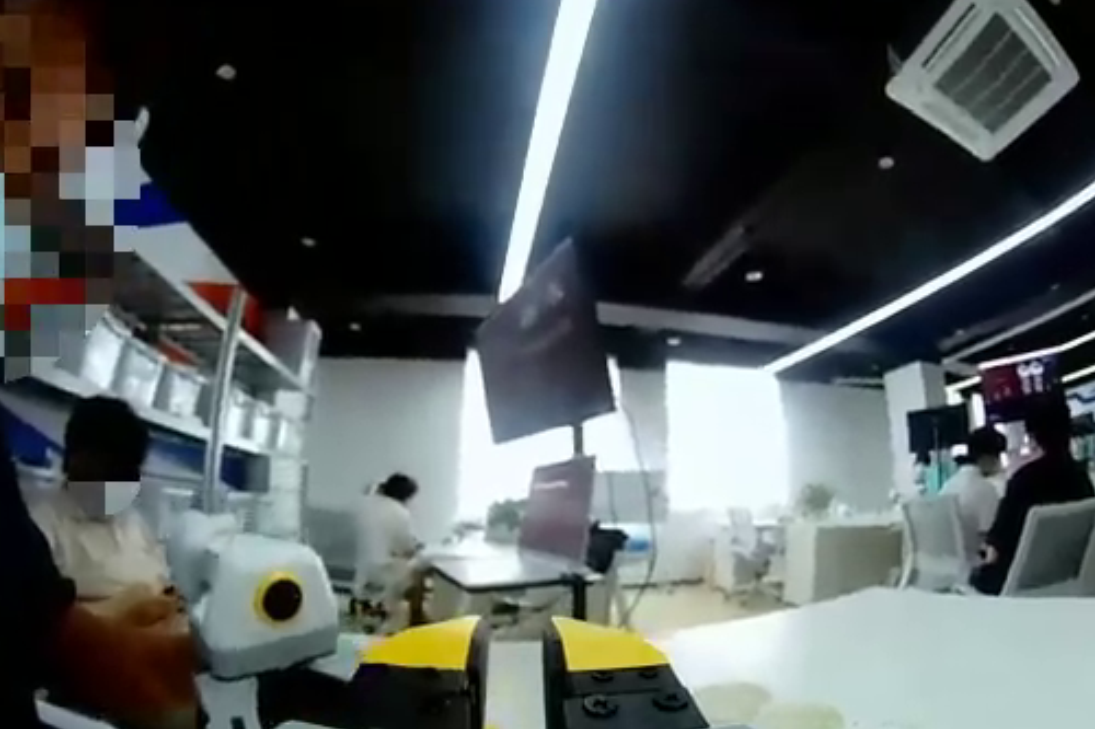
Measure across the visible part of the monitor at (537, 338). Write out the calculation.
Real span ≈ 33.9 cm
Edge pixels: (527, 280), (554, 425)
Span in pixels = √((554 - 527)² + (425 - 280)²) = 147 px
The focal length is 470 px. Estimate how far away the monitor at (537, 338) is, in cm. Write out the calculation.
Depth = focal length × real span / span in pixels = 470 × 33.9 / 147 = 108.4 cm
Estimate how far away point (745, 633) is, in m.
0.69
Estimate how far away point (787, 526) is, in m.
3.63
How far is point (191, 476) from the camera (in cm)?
191.5
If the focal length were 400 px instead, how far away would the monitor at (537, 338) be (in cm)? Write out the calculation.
Depth = focal length × real span / span in pixels = 400 × 33.9 / 147 = 92.2 cm
